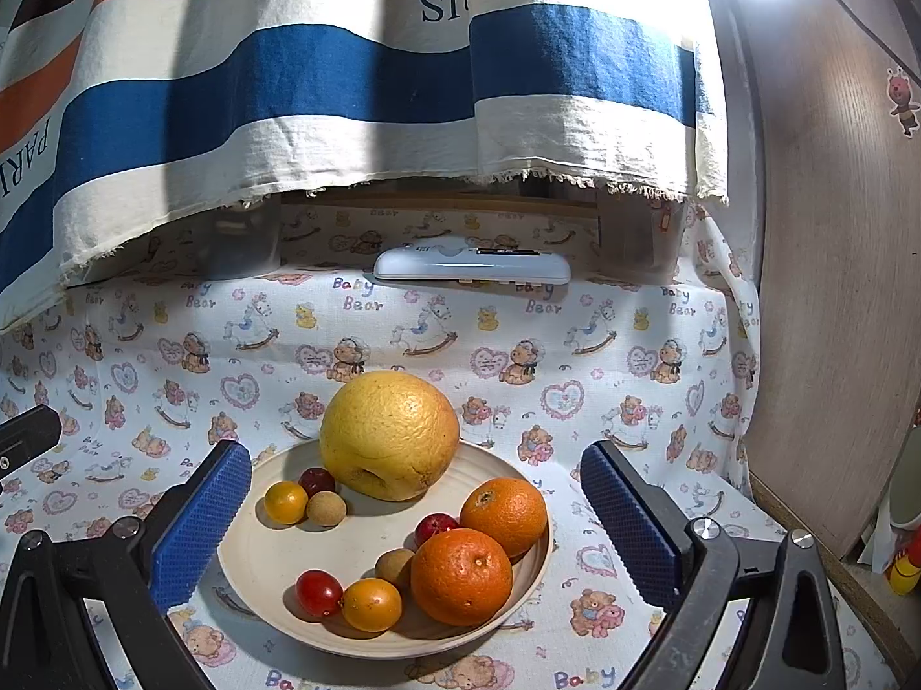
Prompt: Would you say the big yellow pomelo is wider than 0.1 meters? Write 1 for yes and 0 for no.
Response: 0

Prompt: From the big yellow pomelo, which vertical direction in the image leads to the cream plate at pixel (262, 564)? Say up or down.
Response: down

